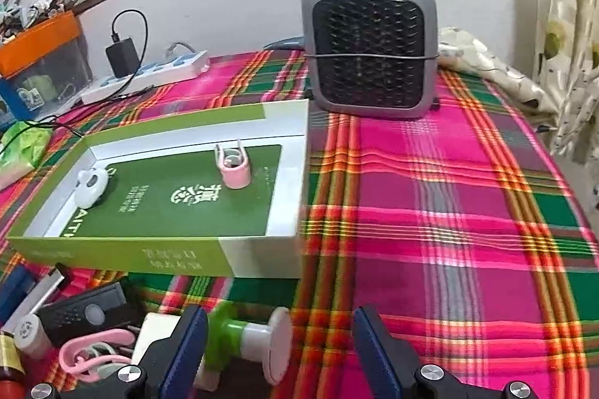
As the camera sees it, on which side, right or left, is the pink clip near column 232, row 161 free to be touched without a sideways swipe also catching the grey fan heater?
left
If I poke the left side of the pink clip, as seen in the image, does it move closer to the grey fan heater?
yes
